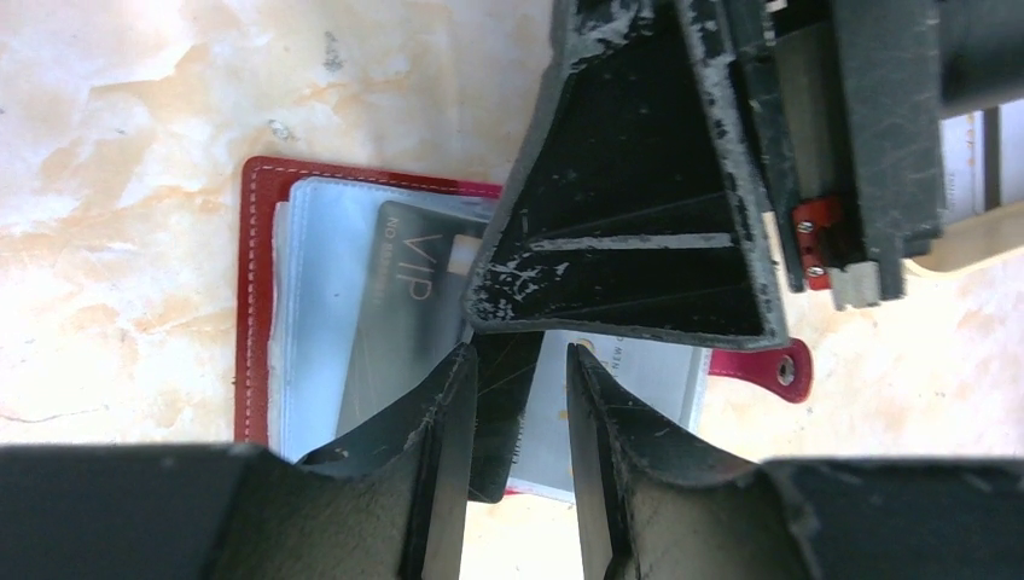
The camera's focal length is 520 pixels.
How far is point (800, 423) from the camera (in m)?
0.227
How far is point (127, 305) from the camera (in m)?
0.135
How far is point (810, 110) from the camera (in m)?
0.080
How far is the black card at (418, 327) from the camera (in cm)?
15.0
